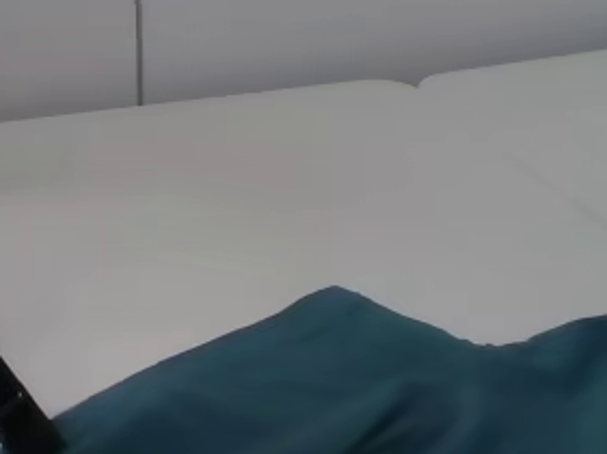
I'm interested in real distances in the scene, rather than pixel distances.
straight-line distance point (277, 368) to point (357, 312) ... 57 mm.
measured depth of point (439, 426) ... 514 mm.
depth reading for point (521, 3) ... 914 mm.
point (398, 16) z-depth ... 884 mm.
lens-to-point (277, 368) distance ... 555 mm.
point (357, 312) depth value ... 593 mm.
